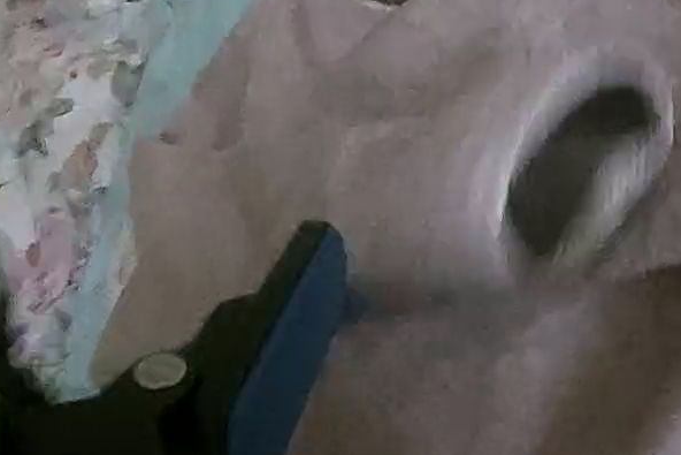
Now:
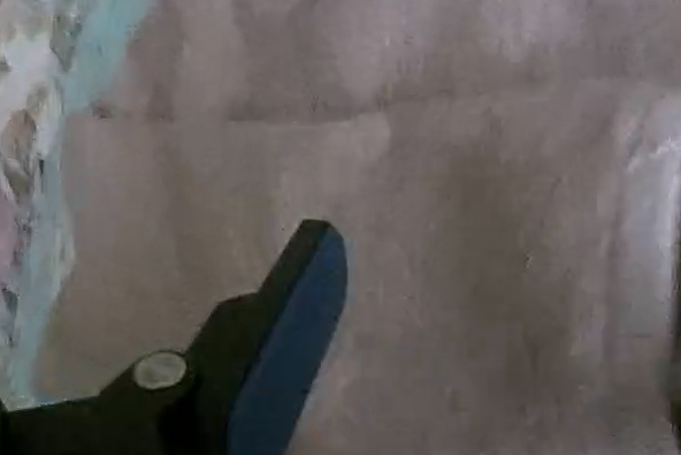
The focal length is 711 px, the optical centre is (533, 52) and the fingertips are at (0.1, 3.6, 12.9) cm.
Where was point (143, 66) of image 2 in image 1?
[208, 102]
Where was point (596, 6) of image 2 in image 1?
[583, 41]
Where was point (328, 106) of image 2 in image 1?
[370, 131]
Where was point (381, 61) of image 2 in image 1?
[418, 93]
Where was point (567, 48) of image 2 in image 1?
[560, 75]
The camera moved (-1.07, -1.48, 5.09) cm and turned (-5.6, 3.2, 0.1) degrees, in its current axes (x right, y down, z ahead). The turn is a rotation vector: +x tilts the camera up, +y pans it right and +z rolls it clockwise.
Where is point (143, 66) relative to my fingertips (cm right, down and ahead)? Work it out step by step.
Match in image 1: (208, 102)
Lens distortion: too large to triangulate
Depth by eye ~ 30.8 cm
Right of the camera ~ -19.0 cm
Down from the camera ~ 0.7 cm
From the fingertips = (right, down, depth) - fingertips = (-19.0, 0.7, 30.8) - (0.1, 3.6, 12.9) = (-19.1, -2.9, 17.9) cm
Between the fingers? no
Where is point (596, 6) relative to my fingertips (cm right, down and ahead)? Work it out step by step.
Match in image 1: (583, 41)
Lens distortion: small
Corrected for the turn = (583, 41) rotated by (5.6, -3.2, -0.1) degrees = (543, -29)
Parallax in x = 543 - 596 = -53 px
Pixels from centre = 543 - 533 = 10 px
Depth = (focal length * move right - pixels from centre * move ahead) / parallax = (711 * (-1.07) - 10 * 5.09) / (-53) = (-760.77 - 50.9) / (-53) = -811.67 / (-53) = 15.3 cm
Right of the camera = (x - centre x) * depth / focal length = (596 - 533) * 15.3 / 711 = 1.4 cm
Down from the camera = (y - centre y) * depth / focal length = (6 - 52) * 15.3 / 711 = -1.0 cm
From the fingertips = (right, down, depth) - fingertips = (1.4, -1.0, 15.3) - (0.1, 3.6, 12.9) = (1.3, -4.6, 2.4) cm
Between the fingers? no
